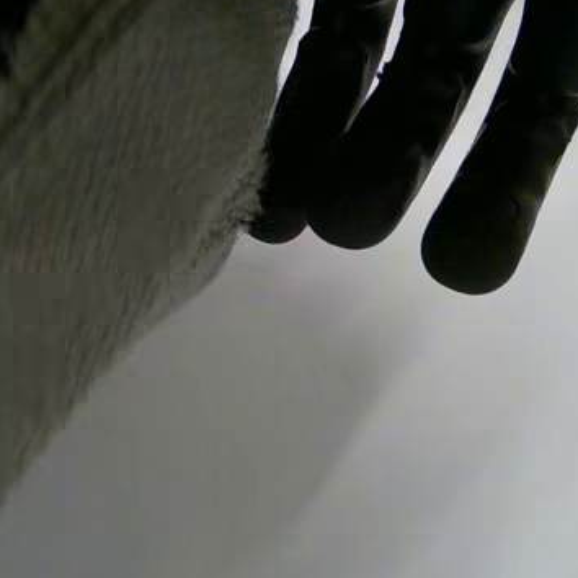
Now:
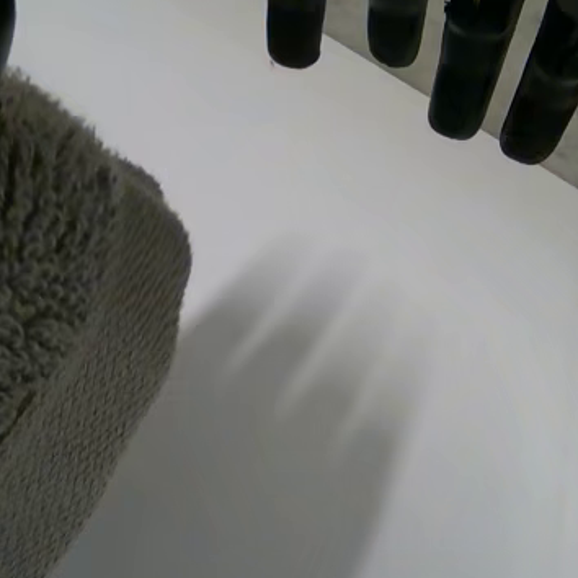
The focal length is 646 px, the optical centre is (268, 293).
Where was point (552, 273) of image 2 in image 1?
out of view
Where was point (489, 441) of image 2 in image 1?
out of view
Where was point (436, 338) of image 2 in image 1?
out of view
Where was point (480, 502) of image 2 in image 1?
out of view
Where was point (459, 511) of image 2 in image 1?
out of view
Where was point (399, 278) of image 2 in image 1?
out of view
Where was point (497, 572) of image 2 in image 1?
out of view
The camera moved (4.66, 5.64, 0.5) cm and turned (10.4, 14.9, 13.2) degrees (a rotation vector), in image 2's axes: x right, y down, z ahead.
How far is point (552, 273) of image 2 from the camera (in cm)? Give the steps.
In image 1: out of view, so can't triangulate
Estimated depth ~ 44.5 cm
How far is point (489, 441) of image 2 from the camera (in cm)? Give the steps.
In image 1: out of view, so can't triangulate
Estimated depth ~ 27.8 cm
